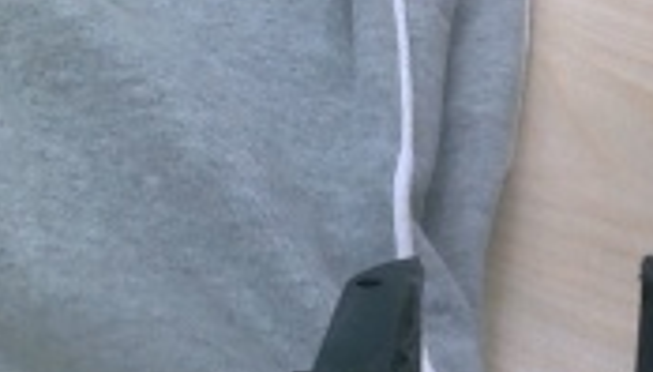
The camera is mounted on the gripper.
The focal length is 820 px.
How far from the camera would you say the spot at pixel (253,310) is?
5.5 inches

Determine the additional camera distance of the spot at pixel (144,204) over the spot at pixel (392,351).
3.5 inches

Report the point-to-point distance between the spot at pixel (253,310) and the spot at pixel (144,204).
1.5 inches

